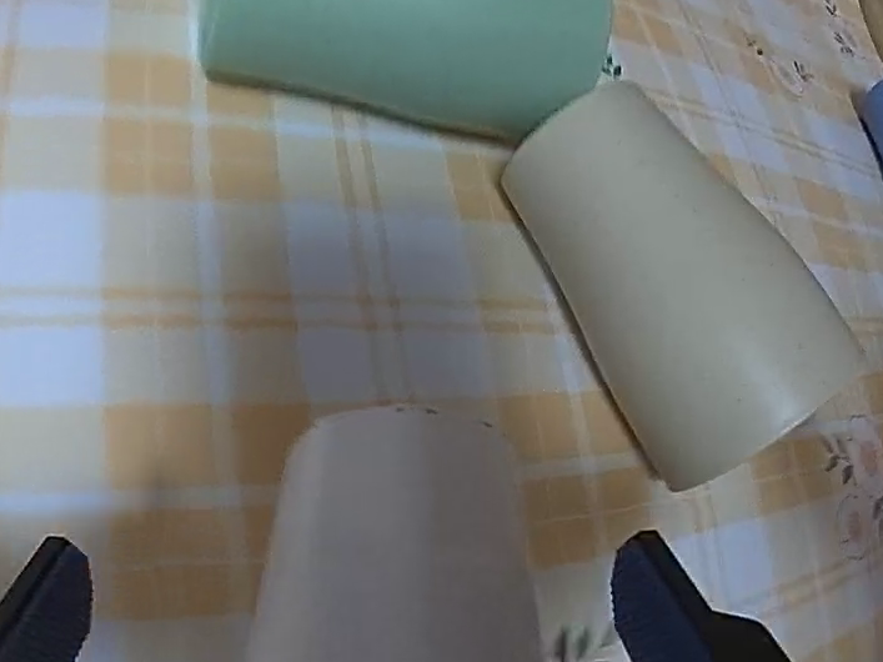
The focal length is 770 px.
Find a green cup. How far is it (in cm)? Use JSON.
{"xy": [404, 10], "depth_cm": 18.3}
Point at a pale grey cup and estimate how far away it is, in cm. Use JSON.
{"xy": [397, 591], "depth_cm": 12.2}
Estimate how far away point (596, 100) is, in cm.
19.9
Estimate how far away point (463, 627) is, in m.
0.12
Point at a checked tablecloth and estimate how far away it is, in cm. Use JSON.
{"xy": [54, 304], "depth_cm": 17.2}
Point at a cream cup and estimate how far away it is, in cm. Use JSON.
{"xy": [678, 279], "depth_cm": 18.4}
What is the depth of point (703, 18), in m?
0.36
